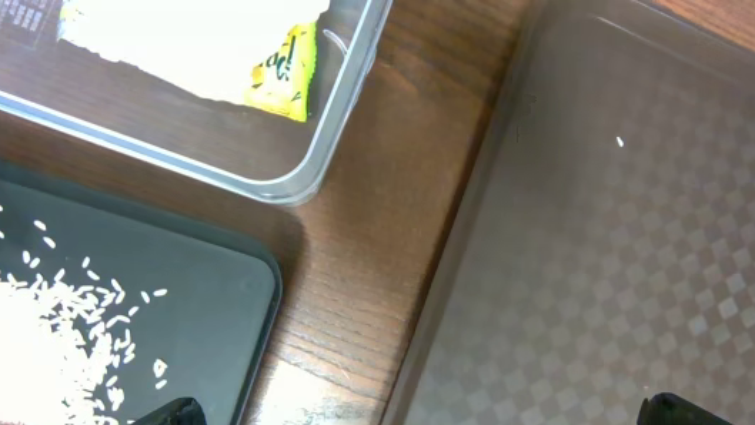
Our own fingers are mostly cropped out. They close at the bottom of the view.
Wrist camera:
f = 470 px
Suppose you drive the end effector forward by 0.08 metres. Would you still come up short of the wrapper?
=> Yes.
What is the lateral distance, with direction, from the gripper tips to the wrapper in meters?
=> left: 0.072
Before grasping, in my camera's picture, do I need to go up or down to point straight at the wrapper?
=> up
